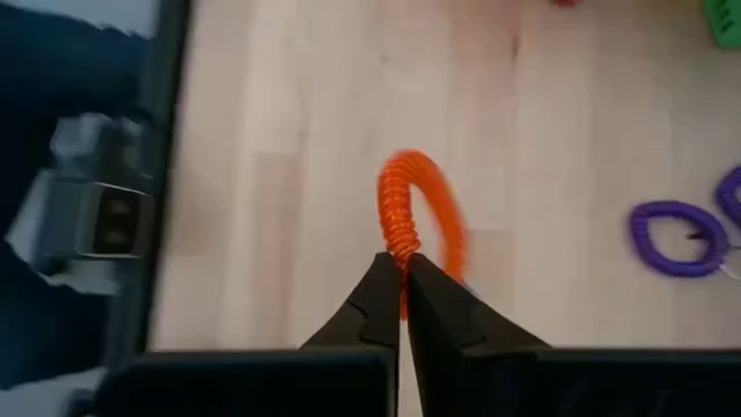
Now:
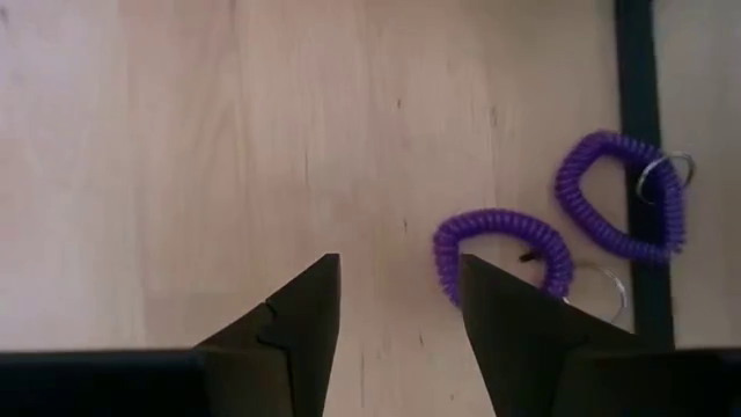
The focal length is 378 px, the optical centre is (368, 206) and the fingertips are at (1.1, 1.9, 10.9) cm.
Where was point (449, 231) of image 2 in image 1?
[644, 210]
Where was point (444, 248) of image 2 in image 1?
[638, 220]
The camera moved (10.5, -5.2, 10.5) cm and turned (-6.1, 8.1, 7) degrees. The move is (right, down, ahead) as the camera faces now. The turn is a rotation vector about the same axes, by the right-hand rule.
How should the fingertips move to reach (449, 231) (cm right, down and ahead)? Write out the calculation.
In image 1: (644, 210)
Lens distortion: small
Without the rotation = (644, 210) rotated by (6.1, -8.1, -7) degrees = (568, 143)
Disparity in x = 568 - 449 = 119 px
Pixels from centre = 568 - 368 = 200 px
Depth = (focal length * move right - pixels from centre * move ahead) / disparity = (378 * 10.5 - 200 * 10.5) / 119 = (3969 - 2100) / 119 = 1869 / 119 = 15.7 cm
Right of the camera = (x - centre x) * depth / focal length = (449 - 368) * 15.7 / 378 = 3.4 cm
Down from the camera = (y - centre y) * depth / focal length = (231 - 206) * 15.7 / 378 = 1.0 cm
Offset = (right, down, depth) - fingertips = (3.4, 1.0, 15.7) - (1.1, 1.9, 10.9) = (2.3, -0.9, 4.8) cm
Between the fingers? no
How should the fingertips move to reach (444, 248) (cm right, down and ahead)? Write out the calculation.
In image 1: (638, 220)
Lens distortion: small
Without the rotation = (638, 220) rotated by (6.1, -8.1, -7) degrees = (563, 153)
Disparity in x = 563 - 444 = 119 px
Pixels from centre = 563 - 368 = 195 px
Depth = (focal length * move right - pixels from centre * move ahead) / disparity = (378 * 10.5 - 195 * 10.5) / 119 = (3969 - 2047.5) / 119 = 1921.5 / 119 = 16.1 cm
Right of the camera = (x - centre x) * depth / focal length = (444 - 368) * 16.1 / 378 = 3.2 cm
Down from the camera = (y - centre y) * depth / focal length = (248 - 206) * 16.1 / 378 = 1.8 cm
Offset = (right, down, depth) - fingertips = (3.2, 1.8, 16.1) - (1.1, 1.9, 10.9) = (2.1, -0.1, 5.2) cm
Between the fingers? no
